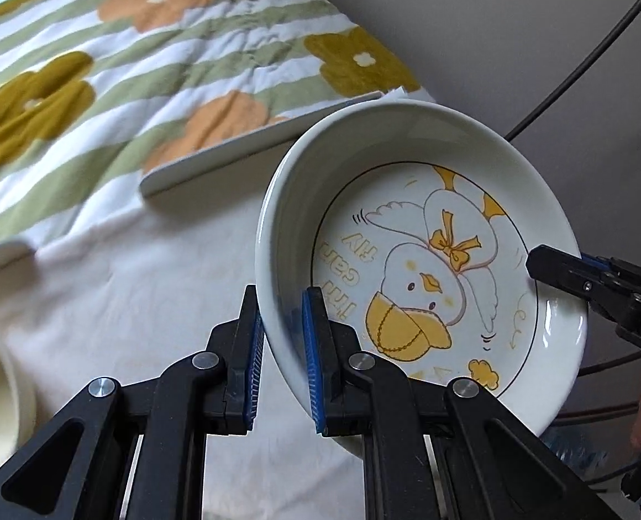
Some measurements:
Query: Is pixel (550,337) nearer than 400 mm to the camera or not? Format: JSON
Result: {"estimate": true}
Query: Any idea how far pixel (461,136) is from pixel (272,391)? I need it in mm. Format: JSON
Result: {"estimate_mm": 208}
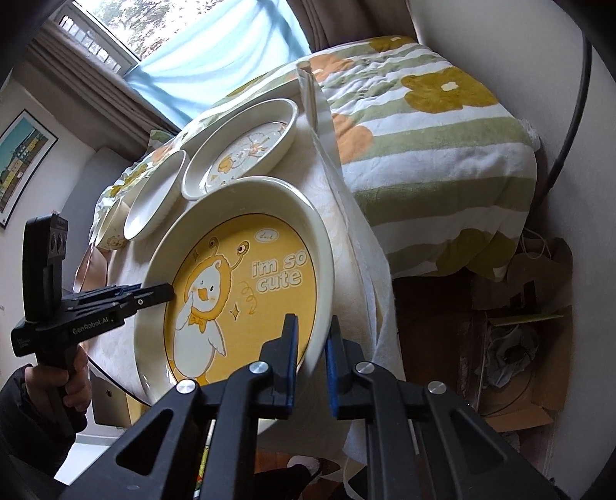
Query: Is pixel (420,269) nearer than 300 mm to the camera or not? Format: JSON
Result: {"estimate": false}
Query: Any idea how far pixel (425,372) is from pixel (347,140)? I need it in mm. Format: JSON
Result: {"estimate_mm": 778}
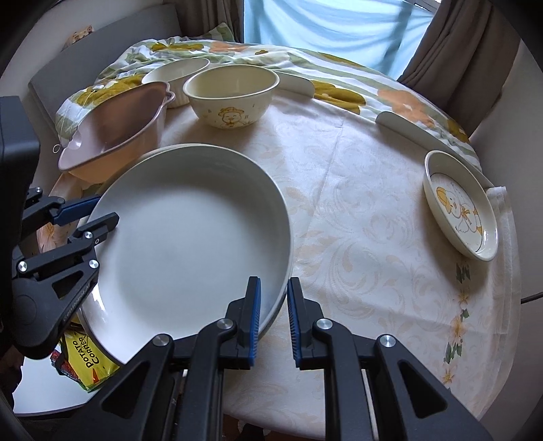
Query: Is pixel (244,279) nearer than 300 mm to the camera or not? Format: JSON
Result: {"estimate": true}
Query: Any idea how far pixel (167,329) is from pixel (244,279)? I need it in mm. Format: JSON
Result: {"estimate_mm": 70}
